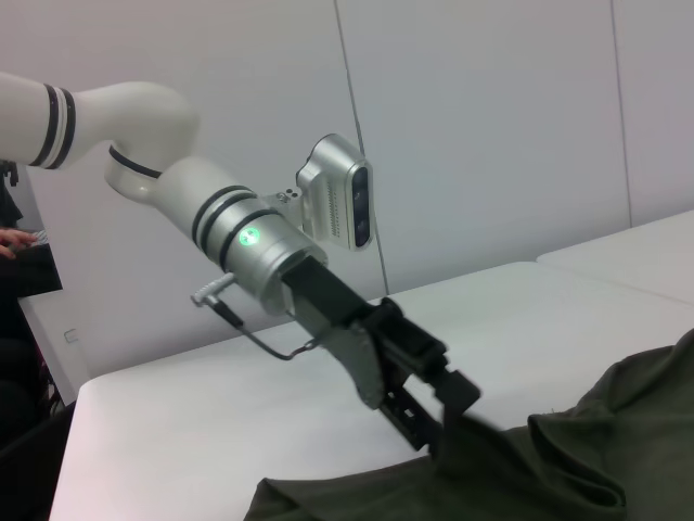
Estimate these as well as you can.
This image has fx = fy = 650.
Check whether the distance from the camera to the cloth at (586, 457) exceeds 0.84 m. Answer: nope
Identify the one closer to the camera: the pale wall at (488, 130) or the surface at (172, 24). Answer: the surface at (172, 24)
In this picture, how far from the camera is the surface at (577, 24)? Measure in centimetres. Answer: 94 cm
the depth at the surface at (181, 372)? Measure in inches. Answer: 30 in
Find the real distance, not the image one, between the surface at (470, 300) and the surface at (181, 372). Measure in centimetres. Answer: 36 cm
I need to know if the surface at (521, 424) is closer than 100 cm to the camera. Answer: yep
